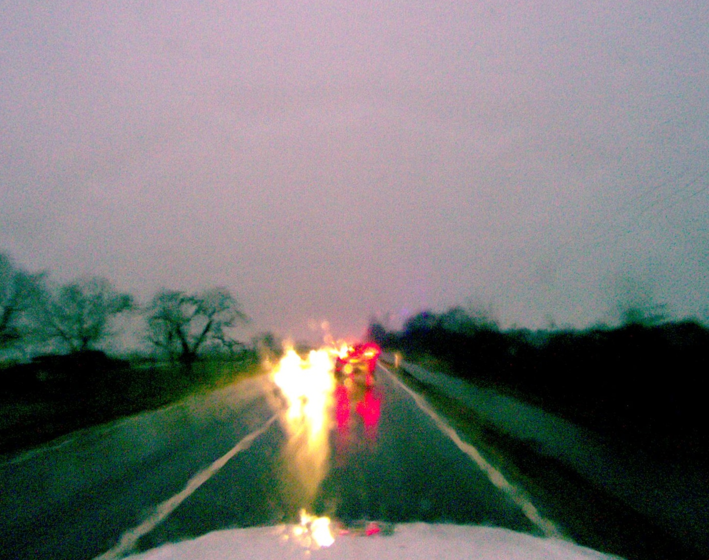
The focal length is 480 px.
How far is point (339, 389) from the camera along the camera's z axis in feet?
60.8

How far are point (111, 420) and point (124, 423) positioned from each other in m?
1.84

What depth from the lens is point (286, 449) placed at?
22.2 feet

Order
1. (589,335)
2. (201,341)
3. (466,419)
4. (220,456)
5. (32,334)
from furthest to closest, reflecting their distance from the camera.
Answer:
(201,341) → (32,334) → (589,335) → (466,419) → (220,456)

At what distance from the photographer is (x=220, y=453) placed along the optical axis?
6290 mm

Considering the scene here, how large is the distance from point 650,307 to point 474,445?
843 centimetres

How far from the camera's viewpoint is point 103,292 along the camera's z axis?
4183cm

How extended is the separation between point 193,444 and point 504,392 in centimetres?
1121

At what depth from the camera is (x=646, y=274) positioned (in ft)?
40.3

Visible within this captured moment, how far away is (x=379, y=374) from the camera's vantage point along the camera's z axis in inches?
732

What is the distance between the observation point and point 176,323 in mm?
41403

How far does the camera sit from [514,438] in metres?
7.87

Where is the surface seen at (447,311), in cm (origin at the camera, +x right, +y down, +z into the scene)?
(1067, 358, 5423)

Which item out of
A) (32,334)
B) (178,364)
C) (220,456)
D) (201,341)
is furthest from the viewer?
(201,341)

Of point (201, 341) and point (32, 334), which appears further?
point (201, 341)

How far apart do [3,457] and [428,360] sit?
35829 millimetres

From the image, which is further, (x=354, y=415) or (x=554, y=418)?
(x=354, y=415)

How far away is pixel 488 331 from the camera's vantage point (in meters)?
24.4

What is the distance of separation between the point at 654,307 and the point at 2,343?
36.5 metres

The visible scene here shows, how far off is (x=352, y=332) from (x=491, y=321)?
29.6ft

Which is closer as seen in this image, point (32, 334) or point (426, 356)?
point (32, 334)

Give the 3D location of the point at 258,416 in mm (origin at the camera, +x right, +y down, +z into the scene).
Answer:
(-1961, 2760, 9491)

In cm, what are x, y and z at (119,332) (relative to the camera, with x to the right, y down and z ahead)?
(-2149, 472, 4329)
